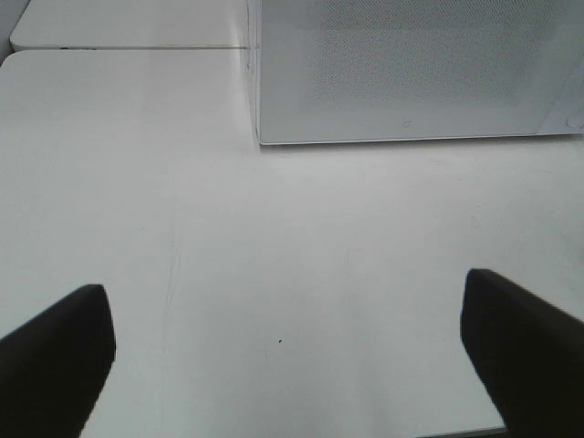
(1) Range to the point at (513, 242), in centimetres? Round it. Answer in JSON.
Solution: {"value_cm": 48}
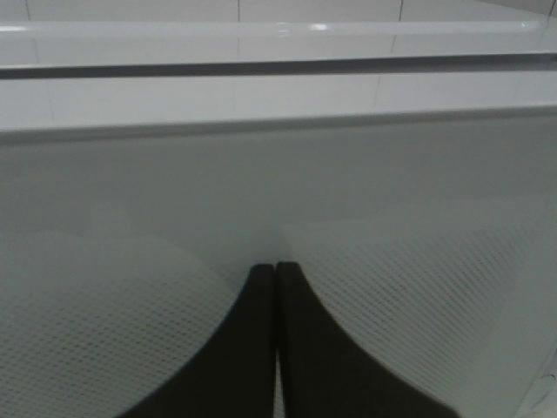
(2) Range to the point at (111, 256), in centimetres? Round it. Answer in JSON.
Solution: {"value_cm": 11}
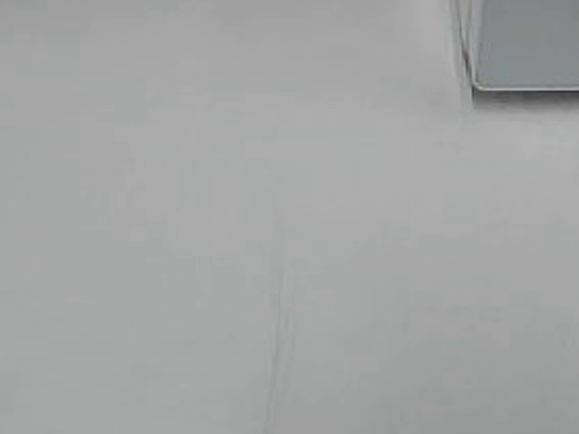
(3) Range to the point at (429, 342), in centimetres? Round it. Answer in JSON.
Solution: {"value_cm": 44}
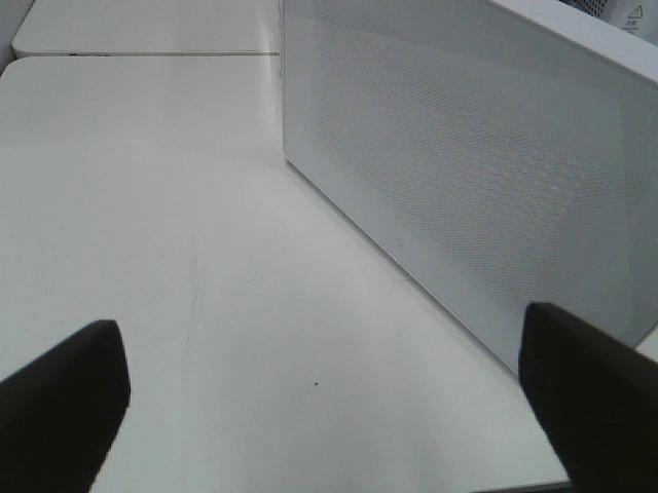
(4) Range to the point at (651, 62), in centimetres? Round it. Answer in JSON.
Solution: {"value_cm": 23}
